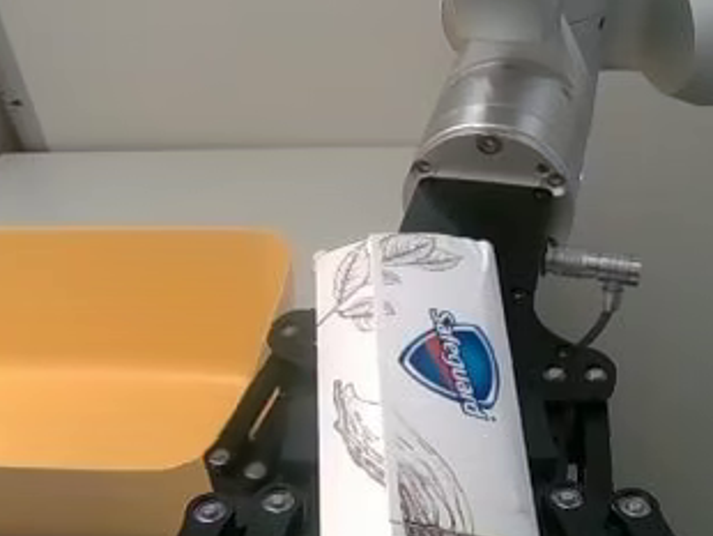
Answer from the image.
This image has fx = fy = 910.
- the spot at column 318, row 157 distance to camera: 0.835 m
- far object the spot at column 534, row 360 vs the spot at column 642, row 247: the spot at column 642, row 247
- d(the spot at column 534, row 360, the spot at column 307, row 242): 0.505 m
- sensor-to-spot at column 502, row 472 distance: 0.149 m
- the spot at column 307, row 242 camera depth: 0.717 m
